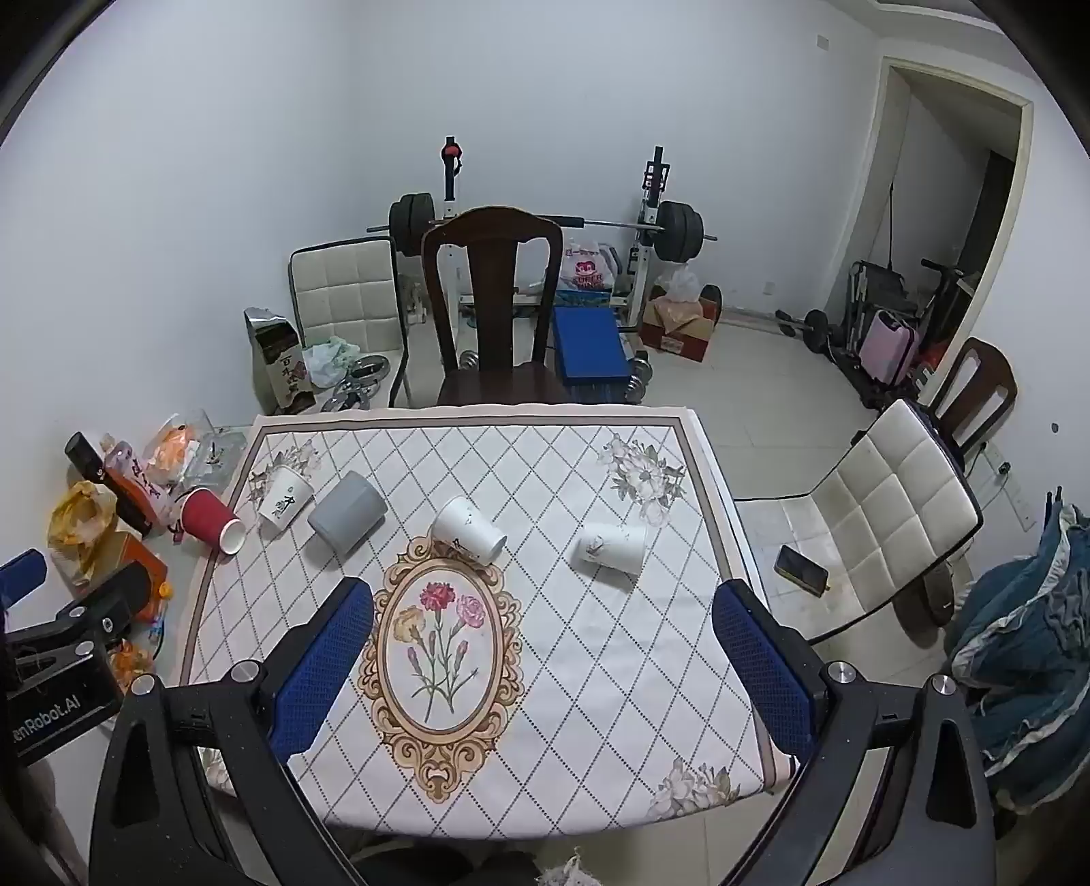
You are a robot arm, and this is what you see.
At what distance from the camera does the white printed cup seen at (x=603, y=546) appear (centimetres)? 55.1 centimetres
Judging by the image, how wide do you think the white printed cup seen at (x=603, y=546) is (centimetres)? 5.7 centimetres
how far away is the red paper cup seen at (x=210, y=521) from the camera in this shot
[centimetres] 51.2 centimetres
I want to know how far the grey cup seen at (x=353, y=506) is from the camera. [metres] 0.554 metres
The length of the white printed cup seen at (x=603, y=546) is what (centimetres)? 9.4 centimetres
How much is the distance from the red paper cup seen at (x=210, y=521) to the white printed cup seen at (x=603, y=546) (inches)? 24.3 inches
